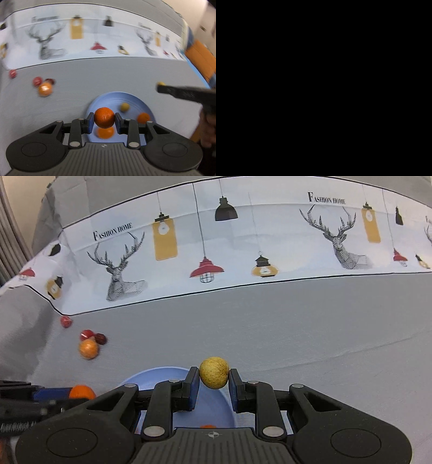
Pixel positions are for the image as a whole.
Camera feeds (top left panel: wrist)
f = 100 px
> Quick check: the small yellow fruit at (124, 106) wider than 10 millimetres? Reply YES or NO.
YES
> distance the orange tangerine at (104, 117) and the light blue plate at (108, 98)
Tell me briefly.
145 millimetres or so.
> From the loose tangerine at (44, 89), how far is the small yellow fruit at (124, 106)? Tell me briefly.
About 225 millimetres, straight-line.
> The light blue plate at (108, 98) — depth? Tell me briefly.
Estimated at 286 millimetres.
